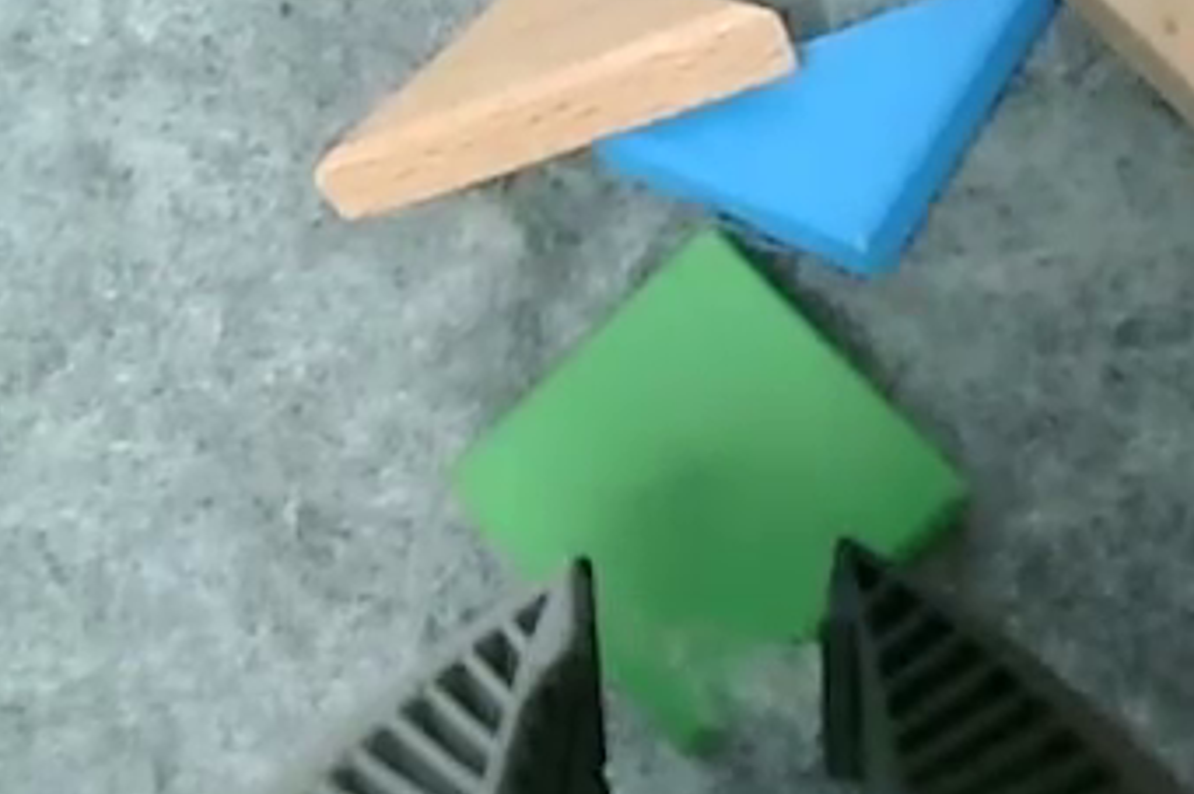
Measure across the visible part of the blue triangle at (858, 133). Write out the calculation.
Actual span ≈ 2.0 cm
Opposite edges: (812, 38), (910, 240)
Span in the image = sqrt((910 - 812)^2 + (240 - 38)^2) = 225 px
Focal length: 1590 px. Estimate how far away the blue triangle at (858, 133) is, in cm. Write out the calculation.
Distance from the camera = focal length * actual span / span in the image = 1590 * 2.0 / 225 = 14.1 cm
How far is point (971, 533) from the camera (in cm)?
13.7
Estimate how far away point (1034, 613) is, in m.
0.135
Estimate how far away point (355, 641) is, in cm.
14.8
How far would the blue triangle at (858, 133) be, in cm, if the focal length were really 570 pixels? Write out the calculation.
Distance from the camera = focal length * actual span / span in the image = 570 * 2.0 / 225 = 5.1 cm
